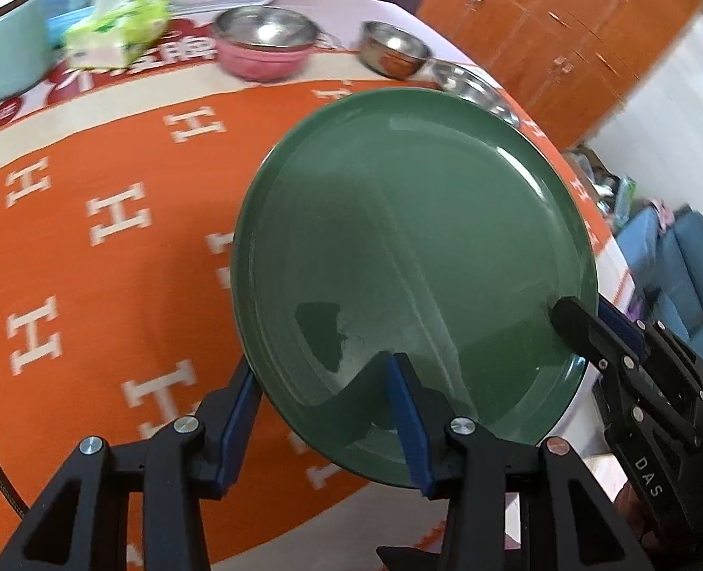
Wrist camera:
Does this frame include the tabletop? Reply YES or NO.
YES

